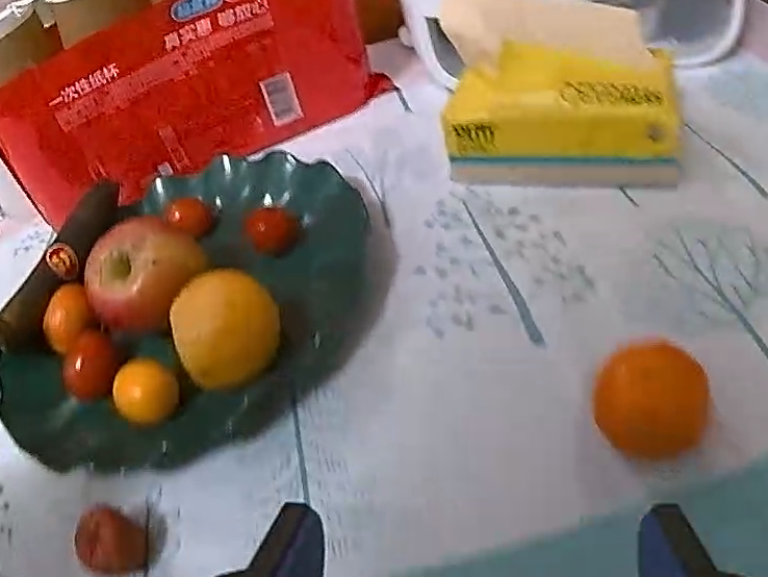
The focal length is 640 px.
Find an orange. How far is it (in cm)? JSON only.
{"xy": [649, 399], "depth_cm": 21.9}
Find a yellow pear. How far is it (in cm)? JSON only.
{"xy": [224, 327], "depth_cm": 26.2}
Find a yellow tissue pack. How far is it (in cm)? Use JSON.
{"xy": [562, 115], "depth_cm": 32.5}
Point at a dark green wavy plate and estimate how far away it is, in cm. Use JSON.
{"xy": [333, 255], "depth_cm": 32.7}
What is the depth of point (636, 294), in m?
0.296
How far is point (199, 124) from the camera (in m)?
0.400
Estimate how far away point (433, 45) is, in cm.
40.8
